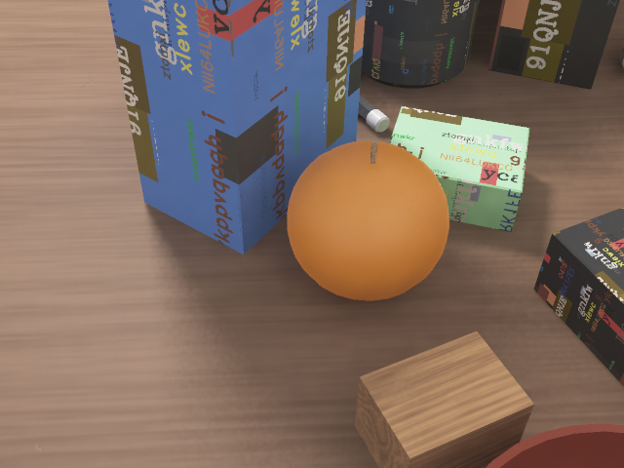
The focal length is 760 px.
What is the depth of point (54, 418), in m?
0.29
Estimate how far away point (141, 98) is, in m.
0.33
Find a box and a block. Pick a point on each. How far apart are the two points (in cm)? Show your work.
Box: pixel (469, 163), depth ≈ 36.7 cm
Block: pixel (442, 408), depth ≈ 26.2 cm
Offset in the image plane ≈ 9.9 cm
Depth offset = 36.7 - 26.2 = 10.5 cm
Distance = √(offset in the image plane² + depth offset²) = √(9.9² + 10.5²) = 14.4 cm
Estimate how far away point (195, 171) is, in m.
0.34
